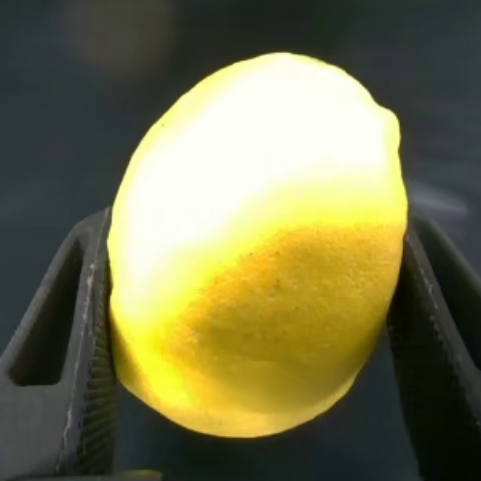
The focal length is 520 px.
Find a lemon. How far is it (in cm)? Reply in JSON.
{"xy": [259, 210], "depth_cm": 7.8}
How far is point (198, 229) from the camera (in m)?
0.080
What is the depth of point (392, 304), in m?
0.100
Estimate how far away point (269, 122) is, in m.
0.082
